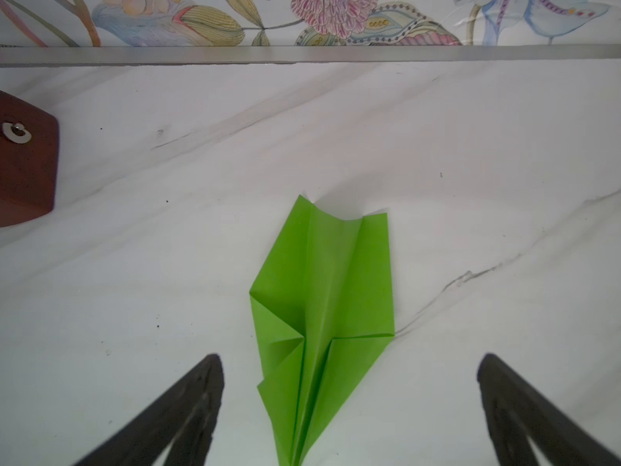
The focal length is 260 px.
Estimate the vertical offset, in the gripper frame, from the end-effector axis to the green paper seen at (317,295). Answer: Down 59mm.
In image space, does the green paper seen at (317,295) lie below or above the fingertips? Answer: Above.
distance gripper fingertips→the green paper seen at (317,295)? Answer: 121mm.
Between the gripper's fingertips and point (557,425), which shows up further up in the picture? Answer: The gripper's fingertips.
